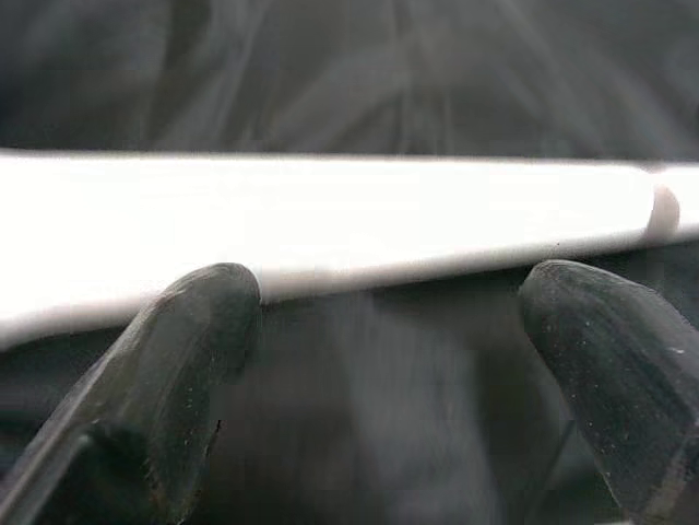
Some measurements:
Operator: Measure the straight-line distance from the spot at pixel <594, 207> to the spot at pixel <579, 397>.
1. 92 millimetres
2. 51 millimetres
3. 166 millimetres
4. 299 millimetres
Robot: 1
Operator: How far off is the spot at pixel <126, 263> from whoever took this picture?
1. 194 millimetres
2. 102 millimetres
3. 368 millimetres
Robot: 2
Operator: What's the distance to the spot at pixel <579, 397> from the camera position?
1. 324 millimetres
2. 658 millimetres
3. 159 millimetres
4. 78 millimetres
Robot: 4
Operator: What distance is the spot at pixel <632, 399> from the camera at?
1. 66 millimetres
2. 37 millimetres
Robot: 1
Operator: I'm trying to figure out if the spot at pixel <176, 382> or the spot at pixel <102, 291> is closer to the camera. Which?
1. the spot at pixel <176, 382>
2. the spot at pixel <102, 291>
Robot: 1
